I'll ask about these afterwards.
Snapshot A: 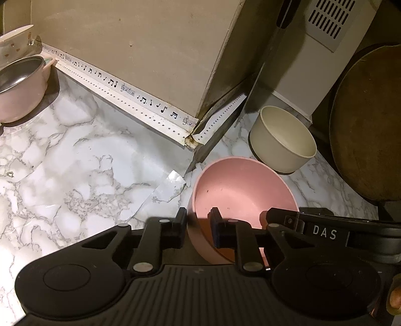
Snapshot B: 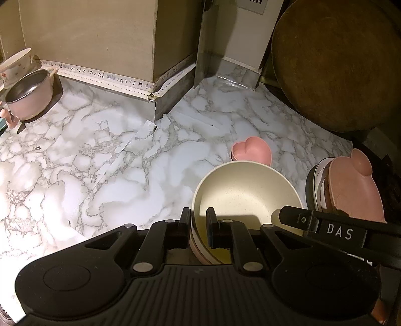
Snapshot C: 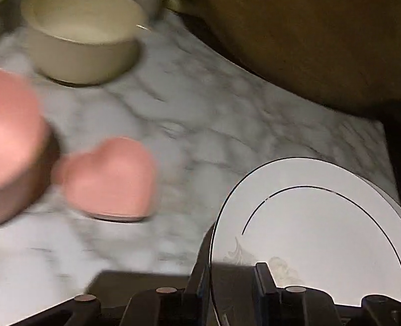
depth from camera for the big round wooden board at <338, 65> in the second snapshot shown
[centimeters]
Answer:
28.5 centimeters
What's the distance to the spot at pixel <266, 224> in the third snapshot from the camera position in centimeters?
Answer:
18.6 centimeters
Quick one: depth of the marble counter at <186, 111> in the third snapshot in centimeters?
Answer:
36.6 centimeters
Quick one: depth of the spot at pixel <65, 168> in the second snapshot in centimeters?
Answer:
24.6 centimeters
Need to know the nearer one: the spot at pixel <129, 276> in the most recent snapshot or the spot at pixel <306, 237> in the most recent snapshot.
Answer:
The spot at pixel <306, 237> in the most recent snapshot
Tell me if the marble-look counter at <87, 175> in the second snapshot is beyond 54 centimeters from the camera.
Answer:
No
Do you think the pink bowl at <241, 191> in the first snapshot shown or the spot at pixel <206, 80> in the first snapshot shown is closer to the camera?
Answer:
The spot at pixel <206, 80> in the first snapshot shown
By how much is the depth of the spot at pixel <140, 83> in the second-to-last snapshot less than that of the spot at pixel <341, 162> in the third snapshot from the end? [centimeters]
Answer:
4.8 centimeters
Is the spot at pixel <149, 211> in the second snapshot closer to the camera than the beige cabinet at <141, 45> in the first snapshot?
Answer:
No
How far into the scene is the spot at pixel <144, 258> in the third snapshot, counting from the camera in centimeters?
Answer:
25.7 centimeters
